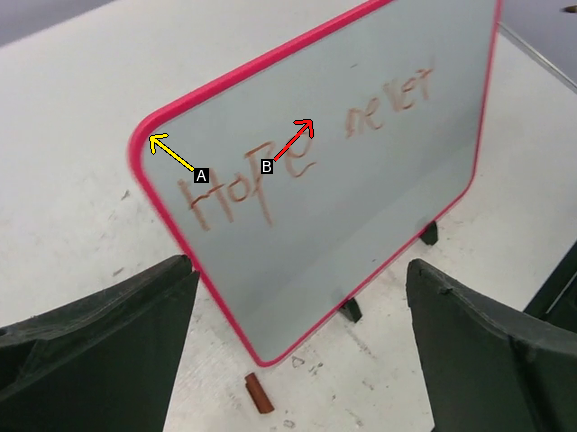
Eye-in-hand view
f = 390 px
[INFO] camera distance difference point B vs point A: 0.067 m
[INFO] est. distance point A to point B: 0.112 m
